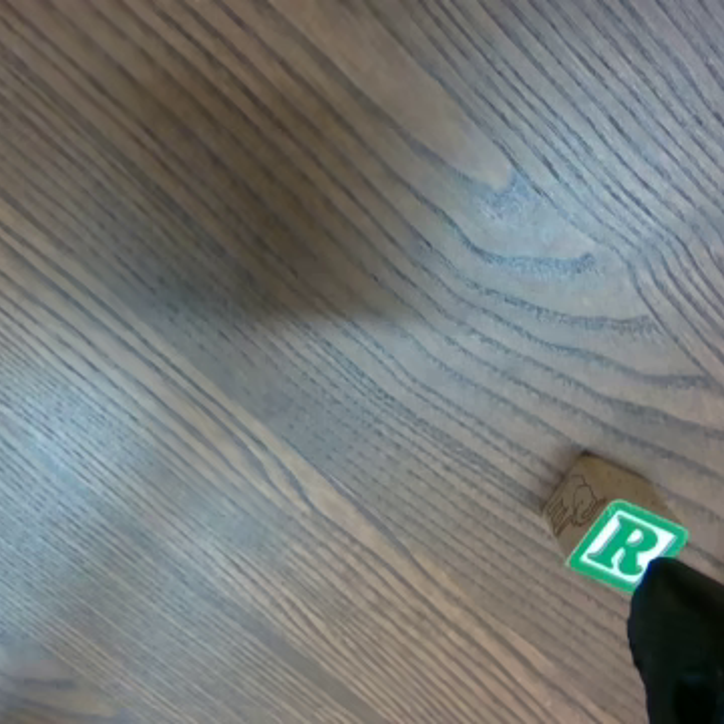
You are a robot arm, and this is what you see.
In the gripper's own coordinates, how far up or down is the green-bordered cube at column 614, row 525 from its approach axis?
Down: 7.0 centimetres.

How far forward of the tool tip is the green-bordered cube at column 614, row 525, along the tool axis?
9.8 centimetres.

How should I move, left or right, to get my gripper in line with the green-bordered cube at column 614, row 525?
Right.

